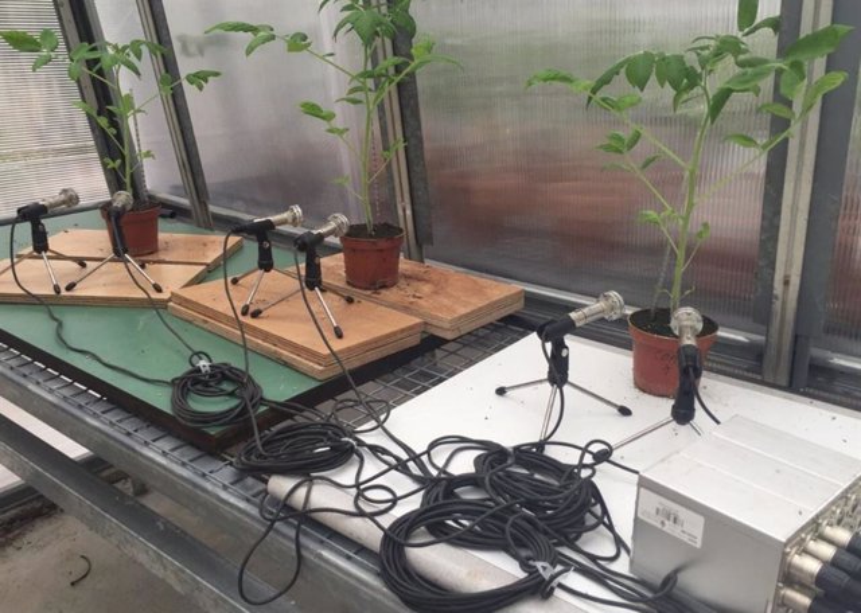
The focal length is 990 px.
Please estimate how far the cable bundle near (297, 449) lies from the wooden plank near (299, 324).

0.32m

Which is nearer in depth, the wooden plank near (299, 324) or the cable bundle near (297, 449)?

the cable bundle

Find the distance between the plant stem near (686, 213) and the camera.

1.22m

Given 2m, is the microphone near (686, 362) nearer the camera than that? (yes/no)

yes

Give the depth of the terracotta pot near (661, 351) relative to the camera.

1.24m

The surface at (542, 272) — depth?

1.62m

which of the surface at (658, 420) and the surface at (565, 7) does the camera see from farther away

the surface at (565, 7)

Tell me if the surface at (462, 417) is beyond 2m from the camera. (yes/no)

no

